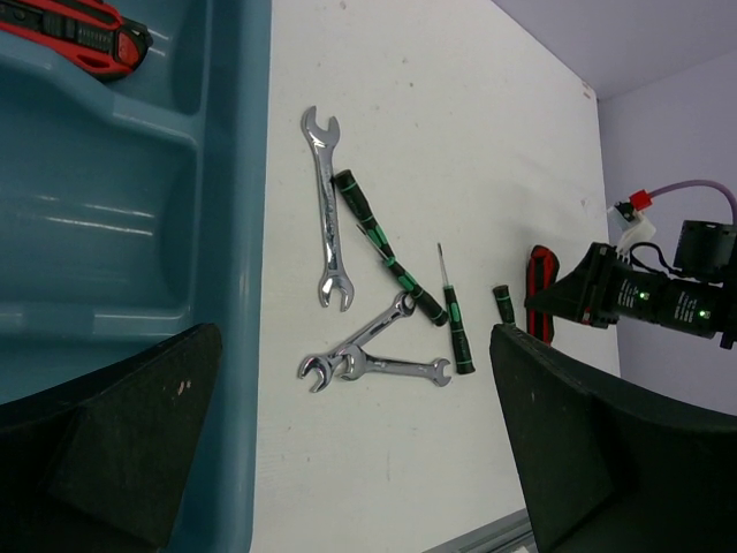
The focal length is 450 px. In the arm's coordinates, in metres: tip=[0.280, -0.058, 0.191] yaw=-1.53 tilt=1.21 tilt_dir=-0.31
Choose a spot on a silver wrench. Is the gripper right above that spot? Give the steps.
Silver wrench: pixel (324, 363)
Spot straight below the gripper: (164, 352)
Error right in the picture ≈ 0.128 m
Error up in the picture ≈ -0.007 m
Picture right, in the arm's axes = (cos(yaw), sin(yaw)) = (cos(-1.53), sin(-1.53)) = (0.041, -0.999)
Picture up, in the arm's axes = (-sin(yaw), cos(yaw)) = (0.999, 0.041)
Move = error right * picture right + error up * picture up = 0.128 * (0.041, -0.999) + (-0.007) * (0.999, 0.041) = (-0.002, -0.128) m
New position = tip + move = (0.280, -0.058) + (-0.002, -0.128) = (0.278, -0.186) m
Length of the move = sqrt((-0.002)^2 + (-0.128)^2) = 0.128 m
Lined up (within 0.02 m)? 0.128 >= 0.02, so no
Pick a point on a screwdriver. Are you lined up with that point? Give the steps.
Screwdriver: pixel (462, 351)
Spot straight below the gripper: (164, 352)
Error right in the picture ≈ 0.303 m
Error up in the picture ≈ 0.006 m
Picture right, in the arm's axes = (cos(yaw), sin(yaw)) = (cos(-1.53), sin(-1.53)) = (0.041, -0.999)
Picture up, in the arm's axes = (-sin(yaw), cos(yaw)) = (0.999, 0.041)
Move = error right * picture right + error up * picture up = 0.303 * (0.041, -0.999) + 0.006 * (0.999, 0.041) = (0.018, -0.302) m
New position = tip + move = (0.280, -0.058) + (0.018, -0.302) = (0.298, -0.360) m
Length of the move = sqrt(0.018^2 + (-0.302)^2) = 0.303 m
Lined up (within 0.02 m)? 0.303 >= 0.02, so no
